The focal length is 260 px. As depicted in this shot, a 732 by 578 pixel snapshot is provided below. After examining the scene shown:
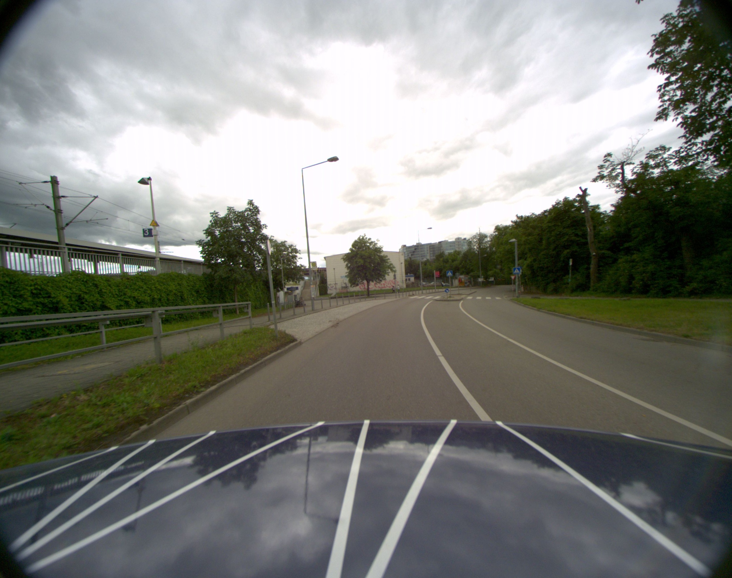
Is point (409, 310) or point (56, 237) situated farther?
point (56, 237)

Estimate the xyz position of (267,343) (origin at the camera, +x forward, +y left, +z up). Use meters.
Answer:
(6.95, 2.72, -1.40)

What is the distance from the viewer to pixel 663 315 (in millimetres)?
9826

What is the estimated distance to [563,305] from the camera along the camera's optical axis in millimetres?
14922

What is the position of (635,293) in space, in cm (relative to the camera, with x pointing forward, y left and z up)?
(1835, -1913, -11)

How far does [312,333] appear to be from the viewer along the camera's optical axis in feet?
31.9

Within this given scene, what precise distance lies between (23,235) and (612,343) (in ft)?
117

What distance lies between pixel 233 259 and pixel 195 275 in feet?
9.33

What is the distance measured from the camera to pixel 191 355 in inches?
216

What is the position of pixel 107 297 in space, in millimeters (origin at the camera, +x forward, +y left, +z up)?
(10555, 10690, -244)

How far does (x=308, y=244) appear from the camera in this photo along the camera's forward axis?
1820 cm

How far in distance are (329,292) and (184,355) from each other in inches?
1925

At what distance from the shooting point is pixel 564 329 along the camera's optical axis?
9.62 m

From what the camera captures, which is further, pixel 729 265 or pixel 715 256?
pixel 715 256

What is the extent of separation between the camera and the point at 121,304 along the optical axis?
11288 mm

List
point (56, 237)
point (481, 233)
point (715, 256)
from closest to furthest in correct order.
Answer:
point (715, 256) → point (56, 237) → point (481, 233)

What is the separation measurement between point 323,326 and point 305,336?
7.43ft

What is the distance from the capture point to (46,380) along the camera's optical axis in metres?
4.82

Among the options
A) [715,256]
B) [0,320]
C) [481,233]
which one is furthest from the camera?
[481,233]

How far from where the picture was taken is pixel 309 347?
7.47 metres

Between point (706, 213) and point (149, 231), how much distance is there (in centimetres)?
3403

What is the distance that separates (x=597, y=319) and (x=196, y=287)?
70.6 ft
